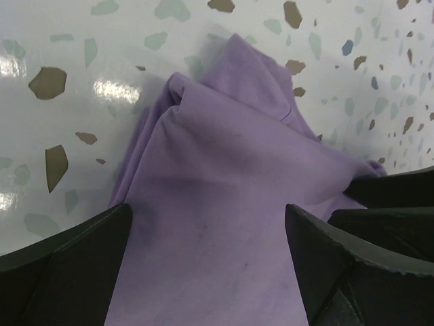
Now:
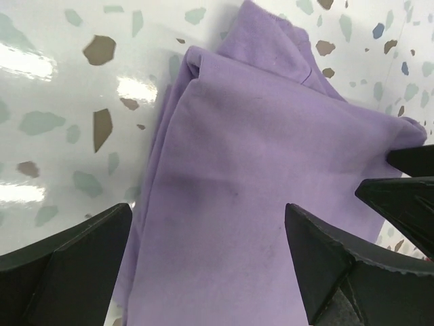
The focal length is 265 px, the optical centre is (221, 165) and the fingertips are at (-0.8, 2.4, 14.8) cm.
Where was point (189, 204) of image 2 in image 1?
[155, 239]
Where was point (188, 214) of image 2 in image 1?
[153, 247]
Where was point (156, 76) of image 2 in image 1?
[115, 107]
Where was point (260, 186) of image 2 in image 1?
[231, 221]
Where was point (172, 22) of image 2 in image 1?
[130, 48]
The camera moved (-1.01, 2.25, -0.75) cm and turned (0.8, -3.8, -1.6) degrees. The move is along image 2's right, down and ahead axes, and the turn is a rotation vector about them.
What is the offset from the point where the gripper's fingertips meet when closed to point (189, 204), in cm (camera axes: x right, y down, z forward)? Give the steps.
Match in image 1: (155, 239)
Lens distortion: small
Corrected for the turn = (155, 239) rotated by (-0.8, 3.8, 1.6) degrees = (171, 240)
Disparity in y = 240 − 204 = 36 px
Pixels from centre = 240 − 165 = 75 px
Depth = (focal length × move down − pixels from centre × move ahead) ÷ disparity = (265 × 2.25 − 75 × (-0.75)) ÷ 36 = (596.25 − (-56.25)) ÷ 36 = 652.5 ÷ 36 = 18.1 cm
Right of the camera = (x − centre x) × depth ÷ focal length = (189 − 221) × 18.1 ÷ 265 = -2.2 cm
Down from the camera = (y − centre y) × depth ÷ focal length = (204 − 165) × 18.1 ÷ 265 = 2.7 cm
Offset = (right, down, depth) − fingertips = (-2.2, 2.7, 18.1) − (-0.8, 2.4, 14.8) = (-1.4, 0.3, 3.3) cm
Is that point where the fingertips would close? no
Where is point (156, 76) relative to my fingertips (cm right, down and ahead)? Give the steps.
Match in image 1: (115, 107)
Lens distortion: small
Corrected for the turn = (115, 107) rotated by (-0.8, 3.8, 1.6) degrees = (137, 110)
Disparity in y = 110 − 76 = 34 px
Pixels from centre = 110 − 165 = -55 px
Depth = (focal length × move down − pixels from centre × move ahead) ÷ disparity = (265 × 2.25 − (-55) × (-0.75)) ÷ 34 = (596.25 − 41.25) ÷ 34 = 555 ÷ 34 = 16.3 cm
Right of the camera = (x − centre x) × depth ÷ focal length = (156 − 221) × 16.3 ÷ 265 = -4.0 cm
Down from the camera = (y − centre y) × depth ÷ focal length = (76 − 165) × 16.3 ÷ 265 = -5.5 cm
Offset = (right, down, depth) − fingertips = (-4.0, -5.5, 16.3) − (-0.8, 2.4, 14.8) = (-3.2, -7.9, 1.5) cm
Is that point where the fingertips would close? no
